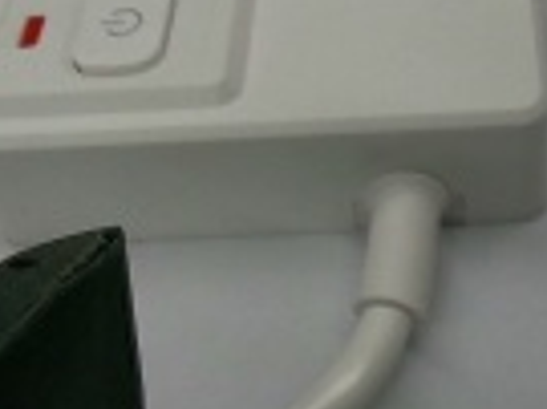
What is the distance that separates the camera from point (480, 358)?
0.12m

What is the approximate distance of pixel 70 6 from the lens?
0.14 m

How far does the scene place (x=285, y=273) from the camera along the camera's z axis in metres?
0.14

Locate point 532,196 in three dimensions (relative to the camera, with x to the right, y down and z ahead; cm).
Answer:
(3.9, -0.1, 12.8)

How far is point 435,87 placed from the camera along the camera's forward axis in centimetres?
12.1

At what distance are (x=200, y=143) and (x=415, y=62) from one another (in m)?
0.03

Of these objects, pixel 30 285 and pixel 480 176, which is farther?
pixel 480 176

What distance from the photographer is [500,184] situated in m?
0.13

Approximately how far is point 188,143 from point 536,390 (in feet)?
0.19

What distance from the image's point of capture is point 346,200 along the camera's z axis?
0.13 metres

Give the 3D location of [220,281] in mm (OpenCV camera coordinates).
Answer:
(-7, 12, 138)

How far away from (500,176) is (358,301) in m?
0.03

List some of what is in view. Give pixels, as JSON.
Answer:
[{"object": "cord", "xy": [382, 325]}]

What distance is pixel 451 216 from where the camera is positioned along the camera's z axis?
0.434 feet

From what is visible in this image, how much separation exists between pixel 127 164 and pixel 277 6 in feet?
0.11

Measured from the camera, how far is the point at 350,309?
13.1cm
